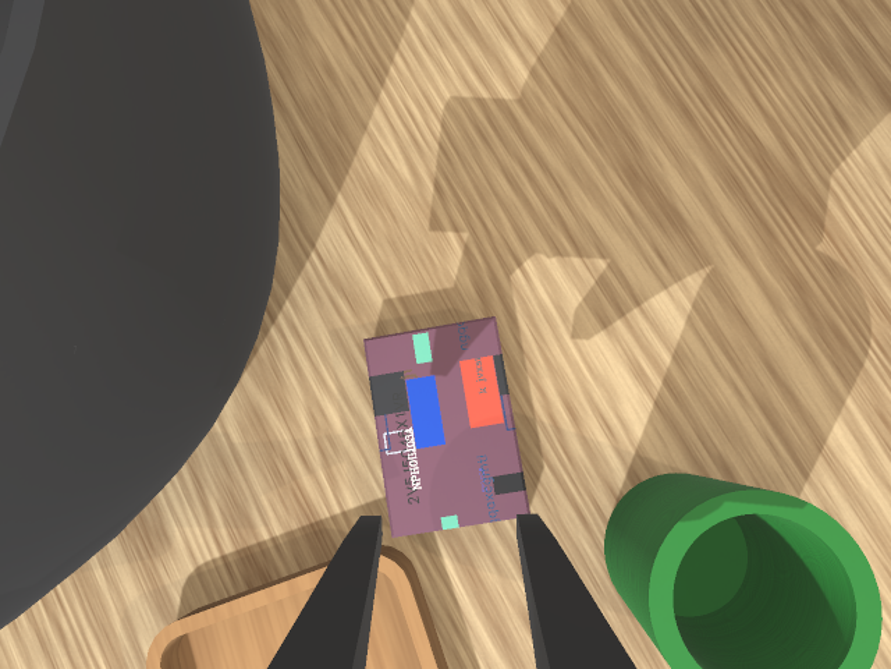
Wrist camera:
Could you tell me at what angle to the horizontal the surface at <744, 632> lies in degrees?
90
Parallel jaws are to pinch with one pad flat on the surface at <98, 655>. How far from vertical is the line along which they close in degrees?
0
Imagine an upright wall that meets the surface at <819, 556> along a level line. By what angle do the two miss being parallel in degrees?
0
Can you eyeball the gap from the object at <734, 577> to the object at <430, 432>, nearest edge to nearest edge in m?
0.02
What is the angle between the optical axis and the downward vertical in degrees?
10
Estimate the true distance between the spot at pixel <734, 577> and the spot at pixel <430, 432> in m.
0.09
